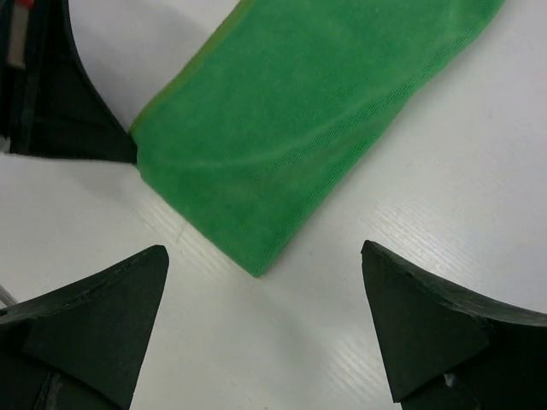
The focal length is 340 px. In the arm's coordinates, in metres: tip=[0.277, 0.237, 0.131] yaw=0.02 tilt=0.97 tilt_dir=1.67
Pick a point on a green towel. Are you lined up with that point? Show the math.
Green towel: pixel (297, 83)
Spot straight below the gripper: (285, 245)
Gap right in the image ≈ 0.011 m
Gap up in the image ≈ 0.119 m
Image right, in the arm's axes = (cos(yaw), sin(yaw)) = (cos(0.02), sin(0.02)) = (1.000, 0.020)
Image up, in the arm's axes = (-sin(yaw), cos(yaw)) = (-0.020, 1.000)
Move = gap right × image right + gap up × image up = 0.011 × (1.000, 0.020) + 0.119 × (-0.020, 1.000) = (0.009, 0.119) m
Target = tip + move = (0.277, 0.237) + (0.009, 0.119) = (0.286, 0.356) m
Length of the move = √(0.009² + 0.119²) = 0.119 m
Lined up (within 0.02 m)? 0.119 ≥ 0.02, so no
